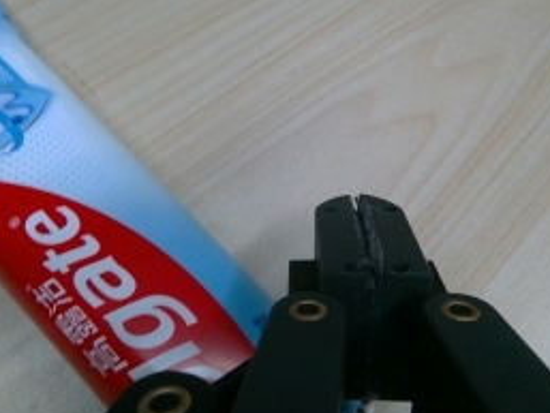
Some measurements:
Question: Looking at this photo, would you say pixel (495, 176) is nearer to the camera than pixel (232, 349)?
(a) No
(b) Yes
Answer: a

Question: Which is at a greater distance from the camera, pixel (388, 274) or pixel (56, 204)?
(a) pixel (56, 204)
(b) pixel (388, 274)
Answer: a

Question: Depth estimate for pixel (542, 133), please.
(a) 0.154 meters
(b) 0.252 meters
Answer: a

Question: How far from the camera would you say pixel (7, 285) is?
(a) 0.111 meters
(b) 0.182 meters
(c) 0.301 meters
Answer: a

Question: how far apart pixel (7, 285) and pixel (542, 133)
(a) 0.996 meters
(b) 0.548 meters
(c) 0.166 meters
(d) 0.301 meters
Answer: c

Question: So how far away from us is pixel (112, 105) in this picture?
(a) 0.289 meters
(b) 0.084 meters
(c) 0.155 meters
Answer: c

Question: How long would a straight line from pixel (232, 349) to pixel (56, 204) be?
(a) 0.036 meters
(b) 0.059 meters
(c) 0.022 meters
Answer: b

